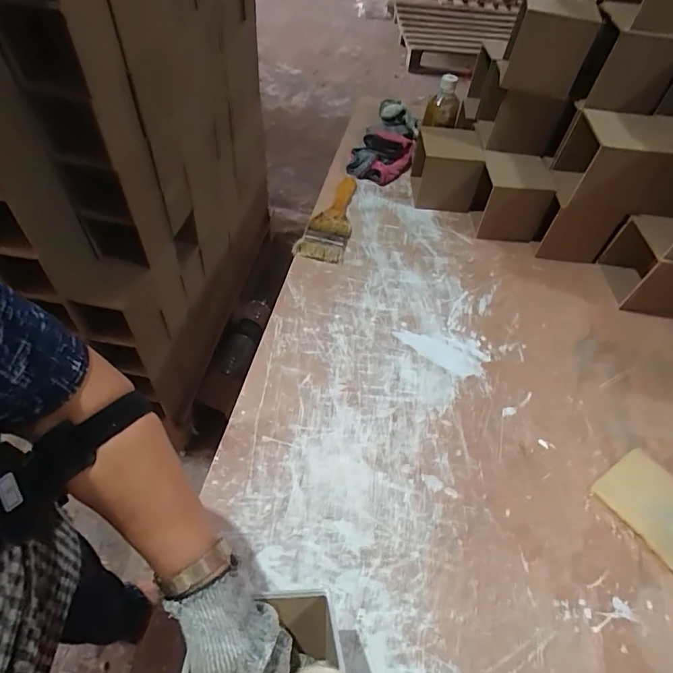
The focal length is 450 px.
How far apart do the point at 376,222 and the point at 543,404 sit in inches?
17.23

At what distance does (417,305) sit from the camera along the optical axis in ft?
2.353

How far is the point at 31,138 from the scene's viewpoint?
69.4 centimetres

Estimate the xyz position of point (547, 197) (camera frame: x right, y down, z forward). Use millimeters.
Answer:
(360, -237, 760)

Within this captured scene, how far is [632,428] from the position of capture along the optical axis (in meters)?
0.596

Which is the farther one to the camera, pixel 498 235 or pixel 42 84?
pixel 498 235

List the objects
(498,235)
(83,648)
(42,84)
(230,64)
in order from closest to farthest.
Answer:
1. (42,84)
2. (498,235)
3. (83,648)
4. (230,64)

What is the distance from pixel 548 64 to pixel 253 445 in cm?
75.3

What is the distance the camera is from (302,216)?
199.8 cm

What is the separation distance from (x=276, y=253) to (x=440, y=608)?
55.95 inches

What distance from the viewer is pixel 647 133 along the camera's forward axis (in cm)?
73.4

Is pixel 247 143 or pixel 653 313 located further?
pixel 247 143

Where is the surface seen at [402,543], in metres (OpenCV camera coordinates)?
(0.073, 0.227, 0.489)

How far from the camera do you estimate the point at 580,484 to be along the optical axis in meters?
0.549

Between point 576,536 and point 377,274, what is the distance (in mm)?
462

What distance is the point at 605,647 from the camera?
44.7cm

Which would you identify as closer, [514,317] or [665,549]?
[665,549]

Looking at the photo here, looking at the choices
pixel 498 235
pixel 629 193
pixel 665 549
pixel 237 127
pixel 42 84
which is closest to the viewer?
pixel 665 549

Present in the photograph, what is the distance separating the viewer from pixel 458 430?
0.581 metres

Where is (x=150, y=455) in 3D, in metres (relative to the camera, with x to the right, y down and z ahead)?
(-0.136, 0.087, 0.327)

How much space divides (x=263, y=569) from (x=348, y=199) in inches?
26.58

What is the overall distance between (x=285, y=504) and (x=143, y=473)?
0.221m

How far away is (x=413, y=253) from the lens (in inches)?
31.32
